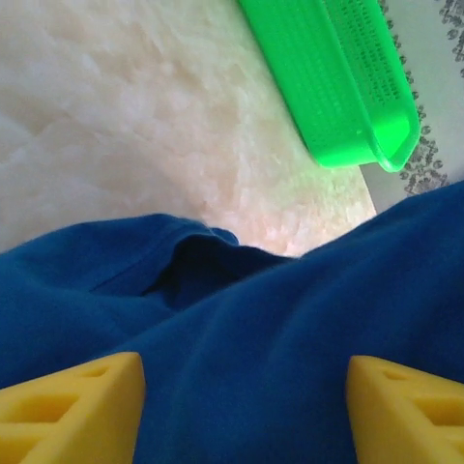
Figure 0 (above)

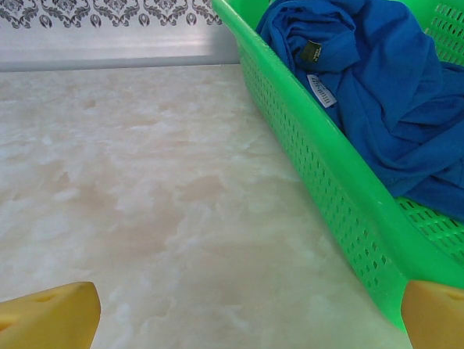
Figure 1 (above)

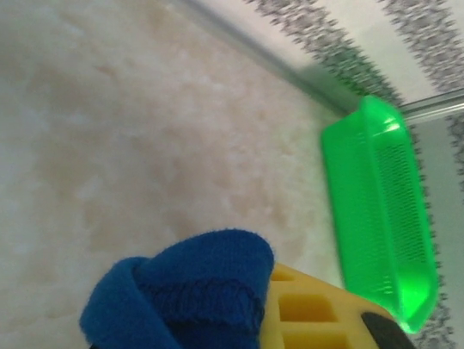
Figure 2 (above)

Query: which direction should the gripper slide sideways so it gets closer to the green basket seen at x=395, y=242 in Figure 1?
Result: Right.
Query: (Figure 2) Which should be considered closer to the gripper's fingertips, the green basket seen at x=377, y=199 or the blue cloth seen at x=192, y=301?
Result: The blue cloth.
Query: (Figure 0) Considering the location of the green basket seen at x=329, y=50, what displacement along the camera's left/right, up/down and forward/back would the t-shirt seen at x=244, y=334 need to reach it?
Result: 9.2 cm right, then 22.9 cm up, then 28.4 cm forward.
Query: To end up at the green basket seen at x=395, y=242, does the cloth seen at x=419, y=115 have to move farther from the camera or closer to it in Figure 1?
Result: Closer.
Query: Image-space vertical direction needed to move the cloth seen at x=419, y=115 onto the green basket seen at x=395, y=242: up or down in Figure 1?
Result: Down.
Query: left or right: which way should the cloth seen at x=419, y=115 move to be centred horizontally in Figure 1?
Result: Left.
